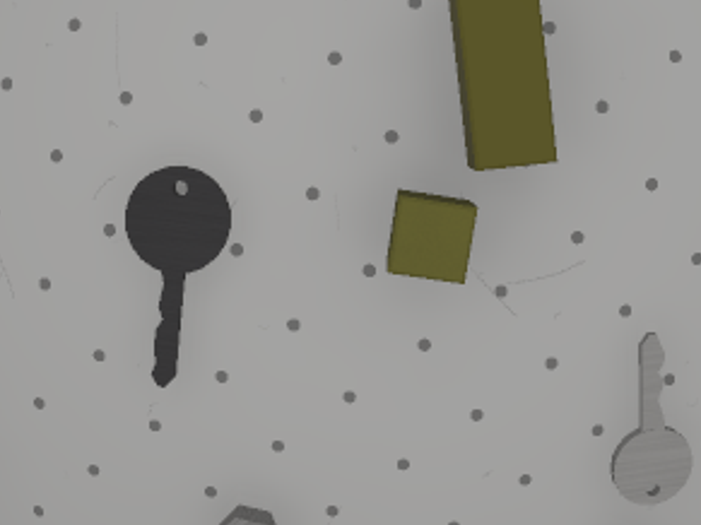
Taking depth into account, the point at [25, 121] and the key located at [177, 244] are 5.5 centimeters apart.
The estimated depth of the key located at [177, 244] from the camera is 21.5 centimeters.
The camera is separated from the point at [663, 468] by 22.3 centimeters.
